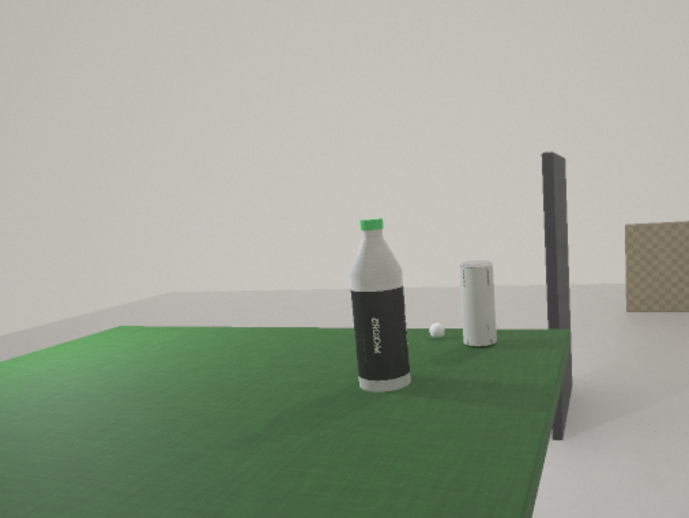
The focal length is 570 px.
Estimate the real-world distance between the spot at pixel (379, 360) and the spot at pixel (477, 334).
~22 cm

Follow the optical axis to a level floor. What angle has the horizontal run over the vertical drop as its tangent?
~84°

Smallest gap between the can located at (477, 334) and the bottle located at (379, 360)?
~16 cm

